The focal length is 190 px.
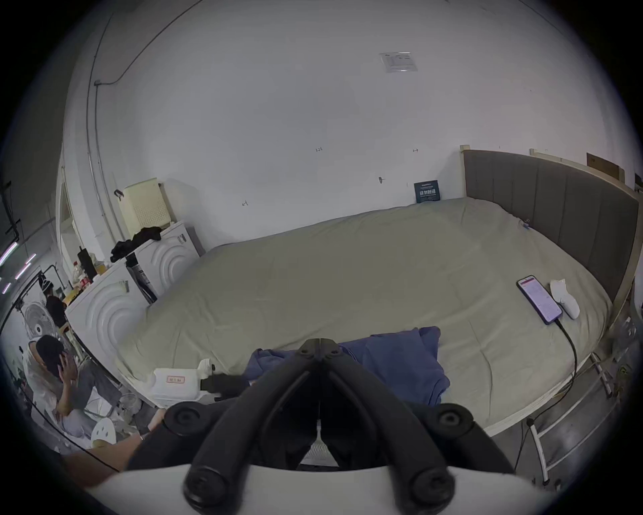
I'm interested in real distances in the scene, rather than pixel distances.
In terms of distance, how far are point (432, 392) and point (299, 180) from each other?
1.260 metres

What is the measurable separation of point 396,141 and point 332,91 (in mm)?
515

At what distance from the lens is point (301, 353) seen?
8.7 cm

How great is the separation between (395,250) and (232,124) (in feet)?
4.385

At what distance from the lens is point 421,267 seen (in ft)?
1.761

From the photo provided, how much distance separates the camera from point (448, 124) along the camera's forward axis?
0.854 m

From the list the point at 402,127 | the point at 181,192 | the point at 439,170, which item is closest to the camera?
the point at 402,127

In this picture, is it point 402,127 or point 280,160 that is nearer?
point 402,127

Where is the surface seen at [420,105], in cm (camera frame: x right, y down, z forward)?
(62.6, -95.8, 83.7)

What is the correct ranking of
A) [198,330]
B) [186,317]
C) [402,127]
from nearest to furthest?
[198,330] < [186,317] < [402,127]

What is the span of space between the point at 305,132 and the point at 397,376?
4.185ft

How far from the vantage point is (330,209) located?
1.266 meters

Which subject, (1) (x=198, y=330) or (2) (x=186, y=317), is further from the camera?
(2) (x=186, y=317)

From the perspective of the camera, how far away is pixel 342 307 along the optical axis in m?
0.494

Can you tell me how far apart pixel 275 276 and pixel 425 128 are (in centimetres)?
123.7

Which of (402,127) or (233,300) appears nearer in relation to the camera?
(233,300)

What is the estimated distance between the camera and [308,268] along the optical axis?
0.726 meters

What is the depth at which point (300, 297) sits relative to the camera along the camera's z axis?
578mm

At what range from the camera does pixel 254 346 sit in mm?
441

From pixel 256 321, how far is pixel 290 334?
14.0 cm

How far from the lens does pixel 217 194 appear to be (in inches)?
51.48

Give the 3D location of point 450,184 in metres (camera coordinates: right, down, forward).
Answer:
(0.883, -0.500, 1.051)

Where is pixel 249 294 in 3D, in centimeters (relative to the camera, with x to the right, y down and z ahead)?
(-26.6, 13.6, 66.8)
